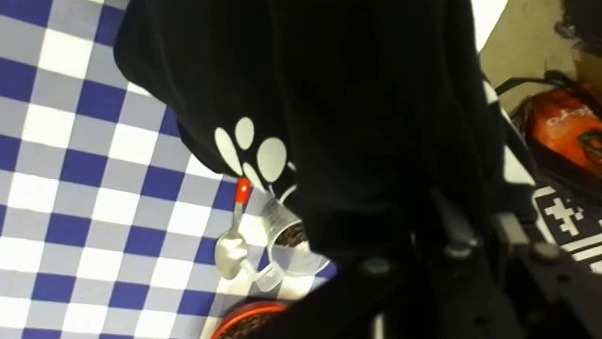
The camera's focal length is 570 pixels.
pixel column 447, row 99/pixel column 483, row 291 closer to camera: pixel column 483, row 291
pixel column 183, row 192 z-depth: 28.0 in
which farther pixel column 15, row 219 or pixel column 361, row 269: pixel column 15, row 219
